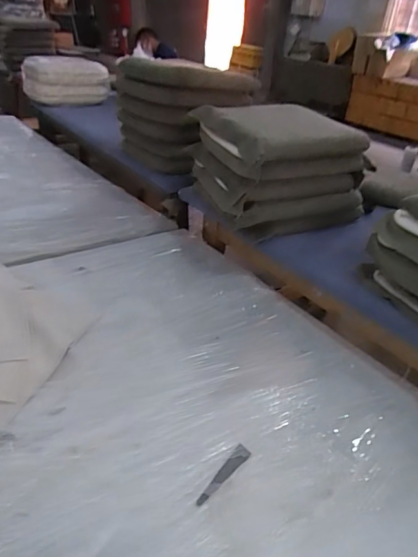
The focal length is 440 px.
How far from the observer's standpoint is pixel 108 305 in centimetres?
125.9

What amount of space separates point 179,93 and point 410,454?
4.549ft

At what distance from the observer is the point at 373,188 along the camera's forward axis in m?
1.635

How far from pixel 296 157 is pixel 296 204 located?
5.75 inches

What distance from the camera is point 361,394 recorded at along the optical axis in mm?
1012

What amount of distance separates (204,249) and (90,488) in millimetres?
1039

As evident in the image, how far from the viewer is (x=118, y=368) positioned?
104.0 cm

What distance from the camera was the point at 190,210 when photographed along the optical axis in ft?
5.824

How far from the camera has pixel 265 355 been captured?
3.635 feet

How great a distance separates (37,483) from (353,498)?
0.578 metres

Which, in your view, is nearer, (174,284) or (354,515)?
(354,515)

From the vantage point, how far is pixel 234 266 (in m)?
1.551

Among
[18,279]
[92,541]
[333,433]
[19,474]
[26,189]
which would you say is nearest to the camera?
[92,541]

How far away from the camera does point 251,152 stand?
1.268 m

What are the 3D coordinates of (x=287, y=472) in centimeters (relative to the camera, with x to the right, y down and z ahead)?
(15.1, 37.3, 81.5)

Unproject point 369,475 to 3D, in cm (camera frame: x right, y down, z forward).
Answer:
(31.1, 38.3, 81.9)

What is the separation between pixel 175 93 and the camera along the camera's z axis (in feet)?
5.477

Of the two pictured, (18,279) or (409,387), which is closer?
(409,387)

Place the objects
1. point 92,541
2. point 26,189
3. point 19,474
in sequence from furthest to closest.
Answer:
point 26,189 > point 19,474 > point 92,541

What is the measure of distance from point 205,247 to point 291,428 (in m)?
0.913

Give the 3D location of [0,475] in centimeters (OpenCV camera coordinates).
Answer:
(-38.0, 36.1, 78.3)

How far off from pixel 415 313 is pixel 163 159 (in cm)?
117.0

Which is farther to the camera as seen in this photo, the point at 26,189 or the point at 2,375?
the point at 26,189
